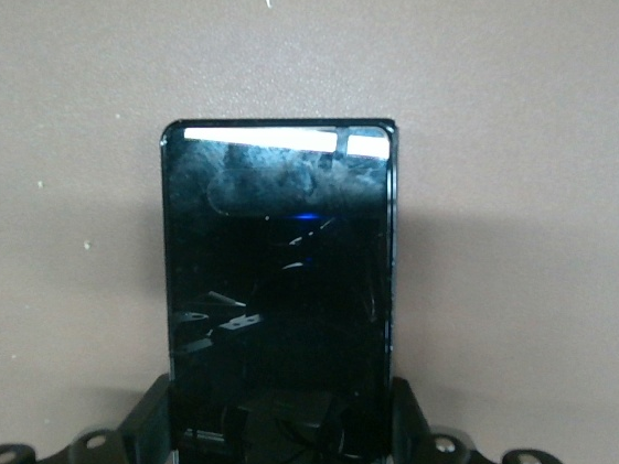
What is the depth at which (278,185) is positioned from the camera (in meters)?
0.12

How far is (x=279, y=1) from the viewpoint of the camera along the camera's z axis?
12.7 cm

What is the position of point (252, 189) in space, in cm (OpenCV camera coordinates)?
(-1.7, -1.2, 12.5)

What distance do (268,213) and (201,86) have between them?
44mm

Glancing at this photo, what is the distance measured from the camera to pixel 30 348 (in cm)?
14.2

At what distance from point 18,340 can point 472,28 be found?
0.18 m

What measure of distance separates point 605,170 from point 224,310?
125 mm

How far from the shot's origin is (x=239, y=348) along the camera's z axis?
13.1 cm

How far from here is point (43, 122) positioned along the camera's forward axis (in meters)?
0.13

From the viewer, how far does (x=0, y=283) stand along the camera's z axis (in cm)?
14.0

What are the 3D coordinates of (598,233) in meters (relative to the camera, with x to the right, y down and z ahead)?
(0.091, 0.000, 0.132)

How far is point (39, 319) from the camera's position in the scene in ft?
0.46

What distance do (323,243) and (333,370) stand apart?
0.04m

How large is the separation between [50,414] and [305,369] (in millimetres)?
91

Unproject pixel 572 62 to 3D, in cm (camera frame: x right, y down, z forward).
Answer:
(7.9, -5.1, 12.6)

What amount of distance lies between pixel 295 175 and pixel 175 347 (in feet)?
0.21

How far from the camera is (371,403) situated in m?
0.13

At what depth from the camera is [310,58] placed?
0.422 ft
